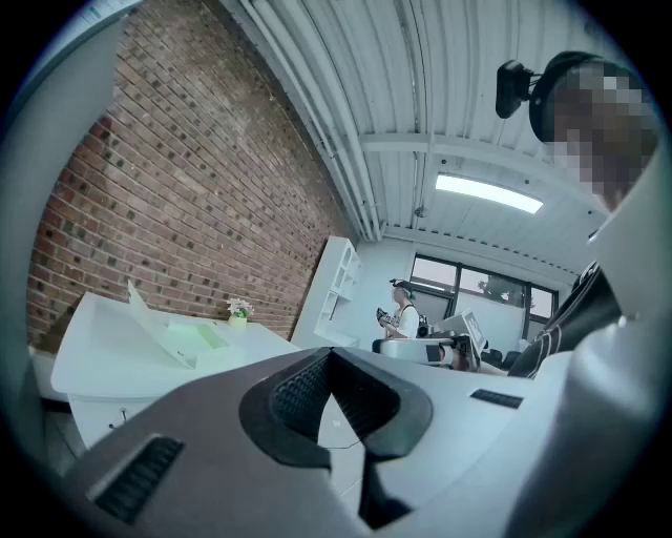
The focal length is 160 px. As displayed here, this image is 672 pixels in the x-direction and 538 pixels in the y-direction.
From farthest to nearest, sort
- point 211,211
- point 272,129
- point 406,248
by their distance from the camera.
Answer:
1. point 406,248
2. point 272,129
3. point 211,211

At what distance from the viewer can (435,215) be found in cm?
238.2

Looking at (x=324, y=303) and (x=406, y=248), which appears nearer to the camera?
(x=324, y=303)

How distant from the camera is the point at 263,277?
128.5 centimetres

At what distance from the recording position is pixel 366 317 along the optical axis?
269.6 cm

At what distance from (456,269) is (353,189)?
2689 mm

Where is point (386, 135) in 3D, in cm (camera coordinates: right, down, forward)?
(58.0, -144.9, 136.6)

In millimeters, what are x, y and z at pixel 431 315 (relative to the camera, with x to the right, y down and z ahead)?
(1888, 912, 2716)

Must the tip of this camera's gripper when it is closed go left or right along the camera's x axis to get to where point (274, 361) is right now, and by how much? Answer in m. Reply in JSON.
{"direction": "left", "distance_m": 0.042}

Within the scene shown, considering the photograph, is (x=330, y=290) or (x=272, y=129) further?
(x=330, y=290)

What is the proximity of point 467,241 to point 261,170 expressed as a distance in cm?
353.3

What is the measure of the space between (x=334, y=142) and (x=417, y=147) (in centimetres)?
83.5

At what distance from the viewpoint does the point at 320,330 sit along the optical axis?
1.77 m

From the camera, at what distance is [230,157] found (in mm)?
773

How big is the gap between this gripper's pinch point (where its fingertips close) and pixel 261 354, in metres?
0.85

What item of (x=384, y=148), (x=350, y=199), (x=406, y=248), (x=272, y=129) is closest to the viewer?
(x=272, y=129)

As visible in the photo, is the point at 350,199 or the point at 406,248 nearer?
the point at 350,199

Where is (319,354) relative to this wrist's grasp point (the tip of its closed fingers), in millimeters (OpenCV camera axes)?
(-17, 3, -14)

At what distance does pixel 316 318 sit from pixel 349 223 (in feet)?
5.68

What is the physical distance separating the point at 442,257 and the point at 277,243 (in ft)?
10.53

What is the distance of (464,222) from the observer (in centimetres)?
219.1

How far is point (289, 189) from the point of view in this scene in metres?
1.31

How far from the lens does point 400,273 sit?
112.56 inches

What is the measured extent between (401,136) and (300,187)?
119.9cm

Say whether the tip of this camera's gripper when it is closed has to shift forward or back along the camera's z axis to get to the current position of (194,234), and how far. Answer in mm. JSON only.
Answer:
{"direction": "forward", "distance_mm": 620}

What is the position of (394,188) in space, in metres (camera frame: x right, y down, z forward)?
(0.926, -1.219, 2.171)

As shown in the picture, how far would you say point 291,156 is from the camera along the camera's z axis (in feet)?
3.96
